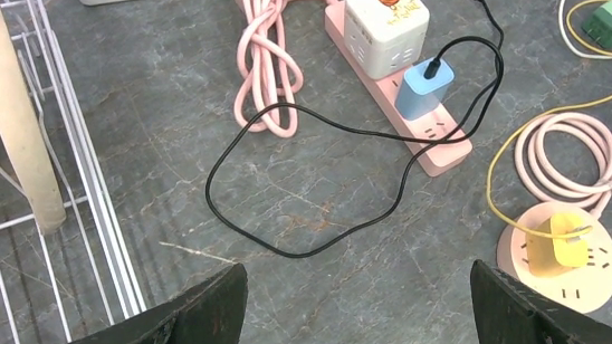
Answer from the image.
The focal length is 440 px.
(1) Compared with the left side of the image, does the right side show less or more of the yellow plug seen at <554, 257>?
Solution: more
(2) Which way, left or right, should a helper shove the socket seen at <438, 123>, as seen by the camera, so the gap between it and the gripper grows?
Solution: right
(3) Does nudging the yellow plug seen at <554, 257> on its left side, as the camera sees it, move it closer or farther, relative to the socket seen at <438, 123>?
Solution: farther
